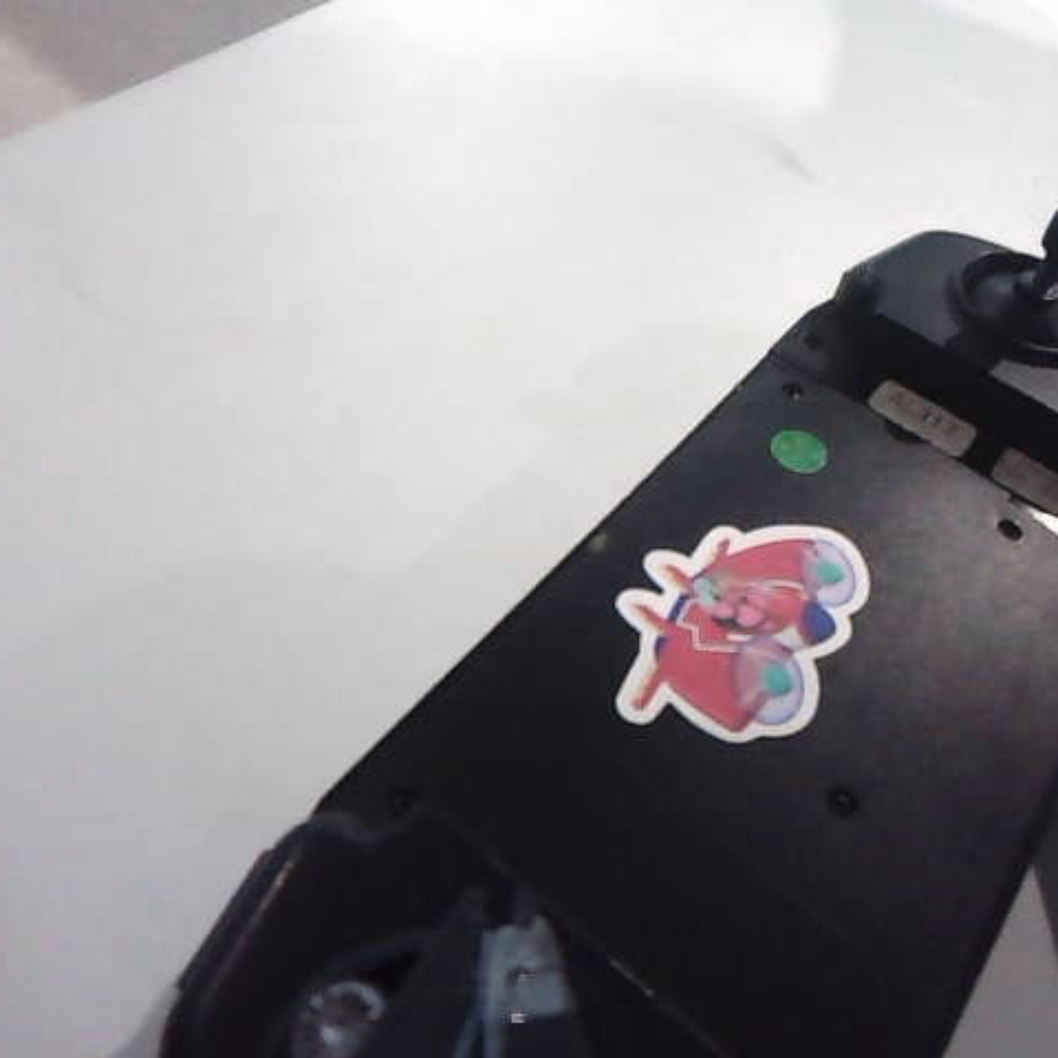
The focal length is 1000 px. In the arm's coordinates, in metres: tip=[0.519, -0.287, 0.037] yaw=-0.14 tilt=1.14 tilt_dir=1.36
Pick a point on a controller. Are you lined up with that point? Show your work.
Controller: at (719, 803)
Going straight down, the gripper lands at: (453, 1041)
Error right in the picture ≈ 0.034 m
Error up in the picture ≈ 0.027 m
Picture right, in the arm's axes = (cos(yaw), sin(yaw)) = (cos(-0.14), sin(-0.14)) = (0.990, -0.140)
Picture up, in the arm's axes = (-sin(yaw), cos(yaw)) = (0.140, 0.990)
Move = error right × picture right + error up × picture up = 0.034 × (0.990, -0.140) + 0.027 × (0.140, 0.990) = (0.037, 0.022) m
Target = tip + move = (0.519, -0.287) + (0.037, 0.022) = (0.556, -0.265) m
Length of the move = √(0.037² + 0.022²) = 0.043 m
Lined up (within 0.02 m)? 0.043 ≥ 0.02, so no
